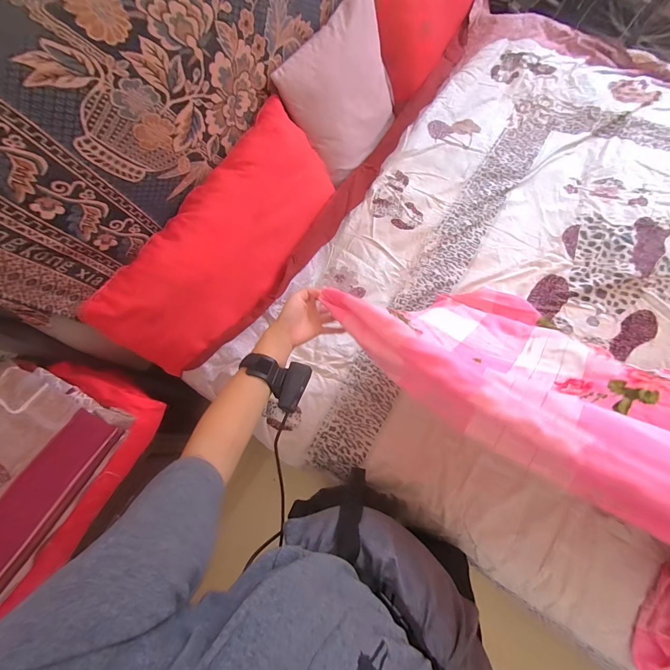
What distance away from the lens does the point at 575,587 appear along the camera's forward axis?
0.702m

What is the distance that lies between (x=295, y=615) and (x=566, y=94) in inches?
64.14

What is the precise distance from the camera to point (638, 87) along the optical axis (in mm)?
1119

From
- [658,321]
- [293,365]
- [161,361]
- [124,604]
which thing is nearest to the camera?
[124,604]

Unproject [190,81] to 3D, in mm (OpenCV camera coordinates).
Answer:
(-290, -507, 644)

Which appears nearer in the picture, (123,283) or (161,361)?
(123,283)

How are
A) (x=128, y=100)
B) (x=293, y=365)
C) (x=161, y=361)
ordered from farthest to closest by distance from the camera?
(x=161, y=361), (x=128, y=100), (x=293, y=365)

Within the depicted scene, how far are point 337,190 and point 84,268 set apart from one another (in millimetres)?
715

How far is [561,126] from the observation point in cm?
110.3

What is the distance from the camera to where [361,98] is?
0.956 metres

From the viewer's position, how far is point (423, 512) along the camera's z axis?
0.754m

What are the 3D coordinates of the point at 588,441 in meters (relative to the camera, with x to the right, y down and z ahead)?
(0.266, 0.112, 0.337)

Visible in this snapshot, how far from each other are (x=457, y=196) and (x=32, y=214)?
3.370 ft

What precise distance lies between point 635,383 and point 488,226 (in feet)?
2.002

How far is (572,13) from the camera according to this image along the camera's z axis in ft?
5.559

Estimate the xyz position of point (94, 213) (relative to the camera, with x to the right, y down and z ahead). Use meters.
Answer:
(-0.450, -0.228, 0.602)

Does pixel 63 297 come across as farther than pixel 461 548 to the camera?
No

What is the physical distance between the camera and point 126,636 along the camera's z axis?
0.152 meters

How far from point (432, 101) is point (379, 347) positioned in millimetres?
1076

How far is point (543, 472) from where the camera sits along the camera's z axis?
1.202ft

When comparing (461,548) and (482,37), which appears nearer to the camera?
(461,548)

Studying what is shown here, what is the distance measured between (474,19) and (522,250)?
3.294 ft

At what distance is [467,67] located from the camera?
45.83 inches
